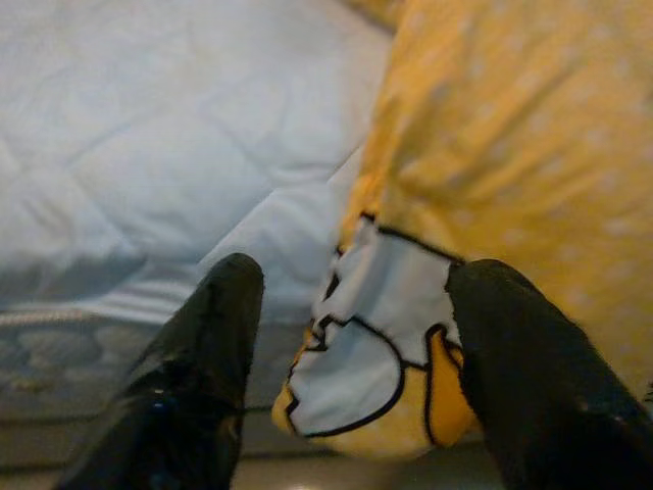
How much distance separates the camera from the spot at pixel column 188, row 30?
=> 41.4 cm
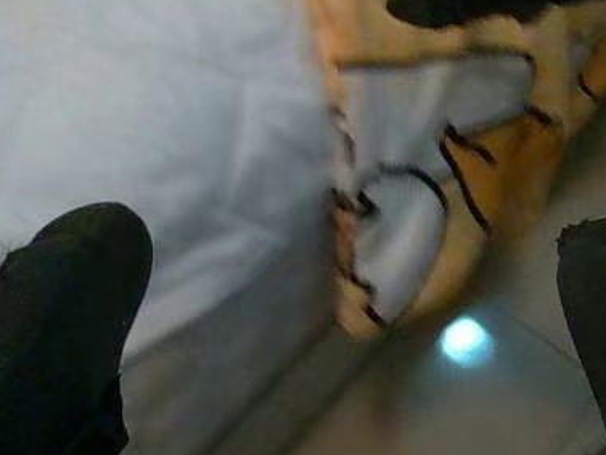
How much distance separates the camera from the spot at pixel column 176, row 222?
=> 37.2 cm
